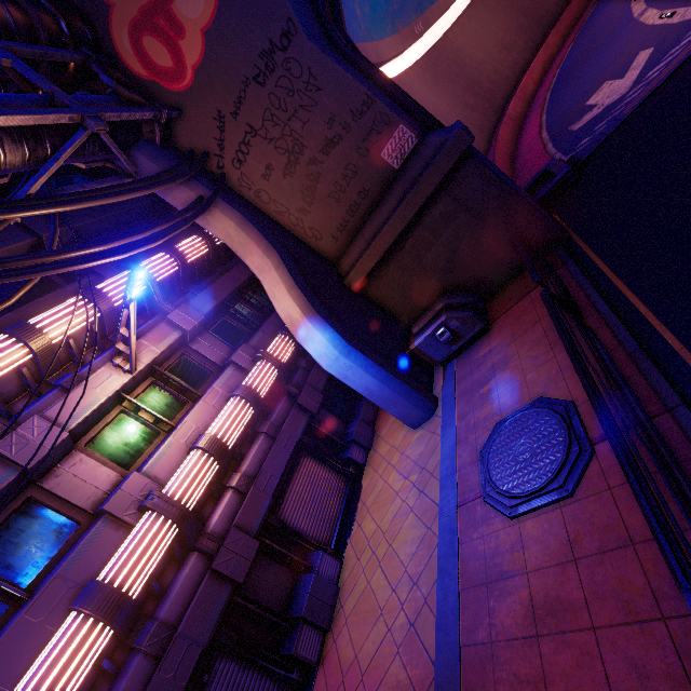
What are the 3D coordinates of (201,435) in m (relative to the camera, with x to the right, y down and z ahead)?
(-3.48, 2.18, 8.34)

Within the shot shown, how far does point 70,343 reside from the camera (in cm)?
830

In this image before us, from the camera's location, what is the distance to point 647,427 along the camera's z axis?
439 cm

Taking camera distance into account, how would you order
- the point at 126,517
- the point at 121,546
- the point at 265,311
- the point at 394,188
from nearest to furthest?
the point at 121,546 → the point at 126,517 → the point at 394,188 → the point at 265,311

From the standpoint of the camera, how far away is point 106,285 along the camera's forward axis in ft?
30.9

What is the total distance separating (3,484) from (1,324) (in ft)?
12.4

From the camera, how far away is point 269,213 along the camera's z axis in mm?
11391

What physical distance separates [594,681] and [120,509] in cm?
778

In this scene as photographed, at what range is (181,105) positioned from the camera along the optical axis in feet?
33.4

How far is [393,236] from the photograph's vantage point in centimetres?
1013

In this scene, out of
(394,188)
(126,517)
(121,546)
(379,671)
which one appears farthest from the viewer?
(394,188)

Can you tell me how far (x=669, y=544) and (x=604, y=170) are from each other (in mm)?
10976

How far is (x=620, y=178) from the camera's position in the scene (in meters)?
8.89

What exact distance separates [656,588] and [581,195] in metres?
10.2

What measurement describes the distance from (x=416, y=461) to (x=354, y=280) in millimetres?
5817

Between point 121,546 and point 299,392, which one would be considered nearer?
point 121,546

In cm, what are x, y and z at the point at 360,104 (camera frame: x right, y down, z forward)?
(38, -637, 912)

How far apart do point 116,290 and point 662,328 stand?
1199cm

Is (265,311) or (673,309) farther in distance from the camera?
(265,311)

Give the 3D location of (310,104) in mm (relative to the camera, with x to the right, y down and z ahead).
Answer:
(-954, -6559, 9391)

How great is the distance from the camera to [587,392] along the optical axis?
402 centimetres

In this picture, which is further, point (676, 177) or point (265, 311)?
point (265, 311)

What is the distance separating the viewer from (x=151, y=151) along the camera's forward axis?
9.65m
